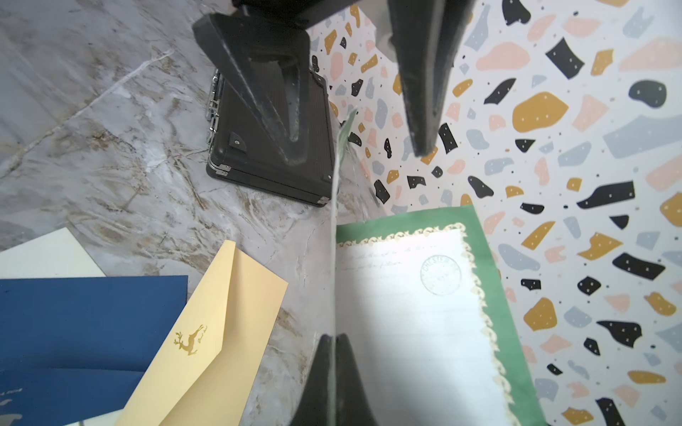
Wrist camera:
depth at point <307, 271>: 0.387 m.
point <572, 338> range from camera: 0.395 m.
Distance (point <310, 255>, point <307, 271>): 0.026 m.
